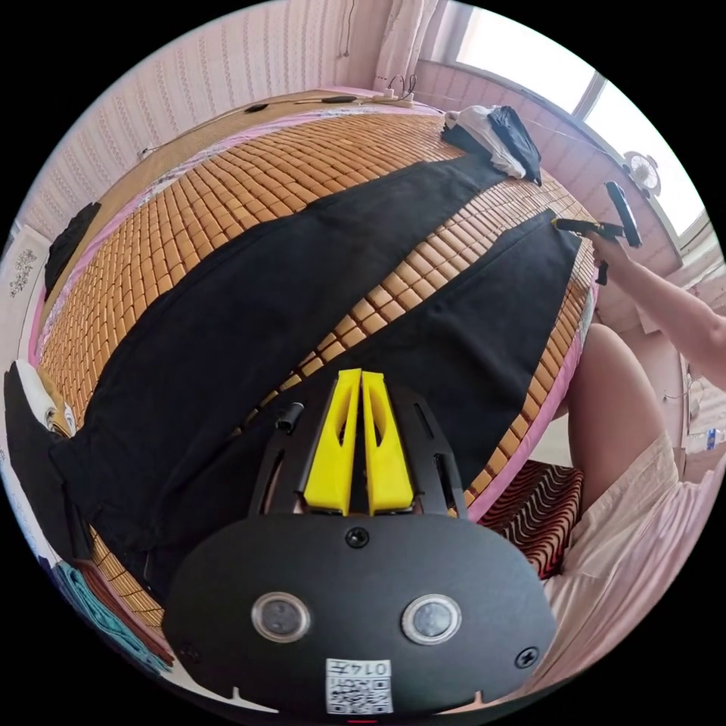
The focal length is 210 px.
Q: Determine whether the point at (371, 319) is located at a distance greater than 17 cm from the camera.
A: yes
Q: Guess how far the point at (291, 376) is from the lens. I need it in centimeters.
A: 19.0 cm
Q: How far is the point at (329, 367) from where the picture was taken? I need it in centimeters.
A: 18.9 cm
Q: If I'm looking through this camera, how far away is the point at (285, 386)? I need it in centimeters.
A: 18.5 cm
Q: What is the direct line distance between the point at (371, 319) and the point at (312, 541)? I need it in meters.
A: 0.196 m
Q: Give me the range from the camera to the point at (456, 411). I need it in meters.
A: 0.189 m
